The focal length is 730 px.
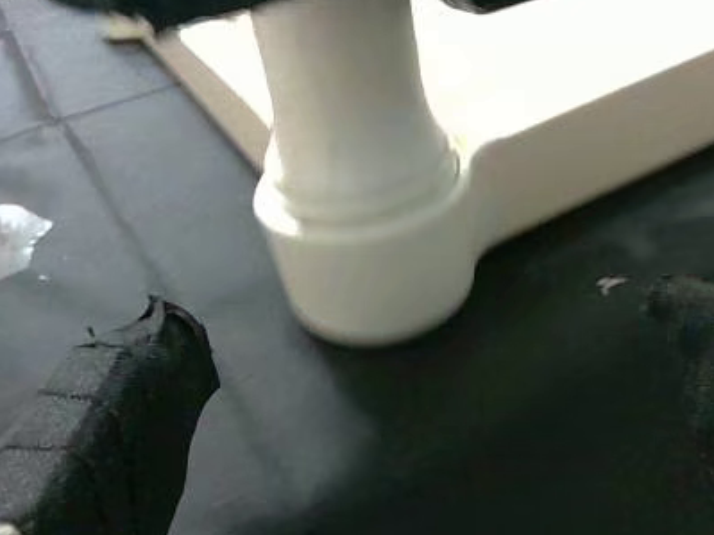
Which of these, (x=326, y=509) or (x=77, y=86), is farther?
(x=77, y=86)

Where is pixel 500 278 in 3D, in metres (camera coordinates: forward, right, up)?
(0.203, 0.040, -0.003)

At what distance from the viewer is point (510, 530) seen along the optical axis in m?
0.15

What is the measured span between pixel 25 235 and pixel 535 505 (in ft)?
0.68

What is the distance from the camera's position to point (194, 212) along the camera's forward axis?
10.52 inches

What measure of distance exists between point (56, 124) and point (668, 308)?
327mm

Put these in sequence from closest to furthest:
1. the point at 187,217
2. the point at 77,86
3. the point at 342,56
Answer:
the point at 342,56 < the point at 187,217 < the point at 77,86

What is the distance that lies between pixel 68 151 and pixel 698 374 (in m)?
0.30

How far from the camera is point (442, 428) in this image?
0.554 ft

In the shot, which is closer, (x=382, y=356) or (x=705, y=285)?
(x=705, y=285)

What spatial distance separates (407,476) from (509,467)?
23 millimetres

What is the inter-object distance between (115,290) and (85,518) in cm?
17.4

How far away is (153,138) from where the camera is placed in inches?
12.86

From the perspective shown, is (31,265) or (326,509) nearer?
(326,509)

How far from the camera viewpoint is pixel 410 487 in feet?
0.53

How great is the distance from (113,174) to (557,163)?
18.7 centimetres

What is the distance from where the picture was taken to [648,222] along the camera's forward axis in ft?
0.69

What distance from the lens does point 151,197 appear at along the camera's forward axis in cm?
28.1

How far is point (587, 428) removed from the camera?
0.17 metres

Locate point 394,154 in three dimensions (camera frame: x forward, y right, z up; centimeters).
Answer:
(16.3, 0.8, 2.5)

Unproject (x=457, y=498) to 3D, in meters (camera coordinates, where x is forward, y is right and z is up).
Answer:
(0.158, 0.022, -0.050)

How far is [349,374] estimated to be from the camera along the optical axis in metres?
0.18

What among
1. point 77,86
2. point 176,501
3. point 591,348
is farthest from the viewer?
point 77,86
